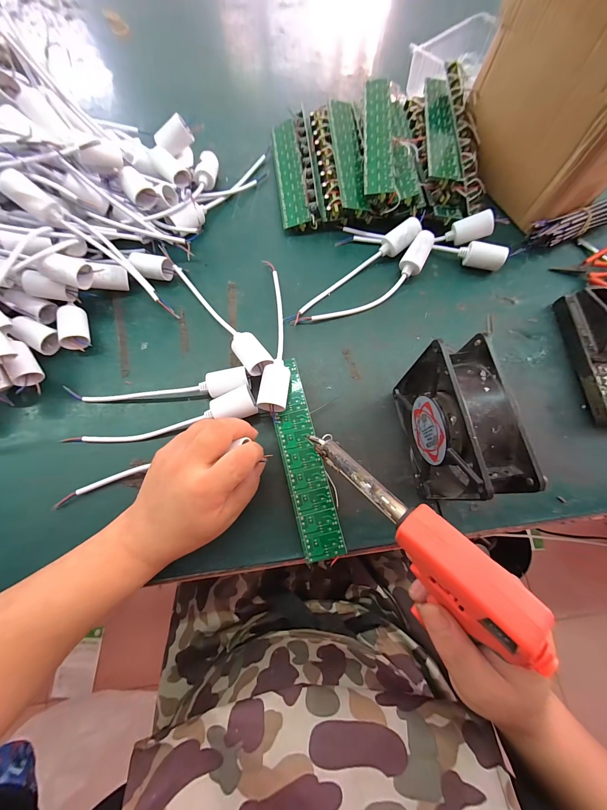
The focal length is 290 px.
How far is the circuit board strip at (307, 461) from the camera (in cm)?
29.8
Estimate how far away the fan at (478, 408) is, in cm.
25.9
